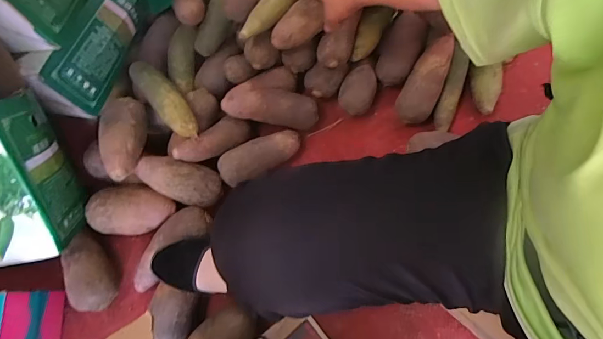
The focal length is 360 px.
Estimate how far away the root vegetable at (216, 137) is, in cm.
68.3
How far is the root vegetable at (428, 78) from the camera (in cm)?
70.6
